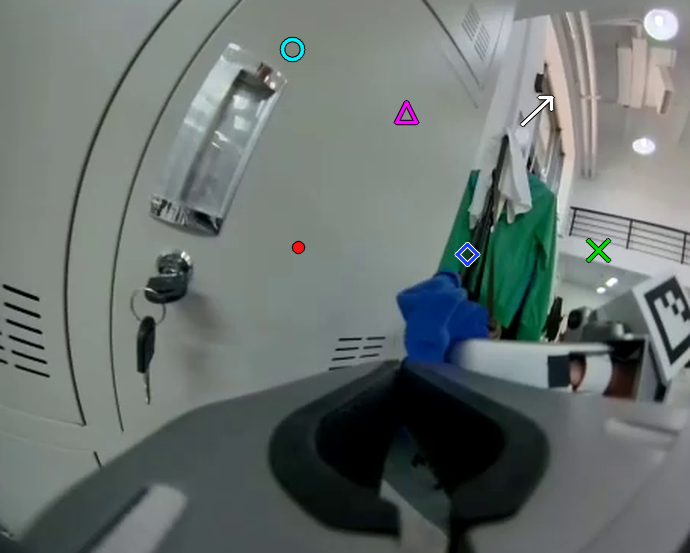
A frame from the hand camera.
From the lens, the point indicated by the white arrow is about 2236 millimeters away.
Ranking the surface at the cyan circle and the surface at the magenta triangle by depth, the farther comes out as the surface at the magenta triangle.
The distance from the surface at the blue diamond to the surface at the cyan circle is 828 millimeters.
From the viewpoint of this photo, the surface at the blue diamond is 767 millimeters away.
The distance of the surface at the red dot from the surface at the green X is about 6573 millimeters.
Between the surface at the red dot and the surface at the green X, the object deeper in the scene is the surface at the green X.
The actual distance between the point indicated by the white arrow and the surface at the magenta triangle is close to 5071 millimeters.
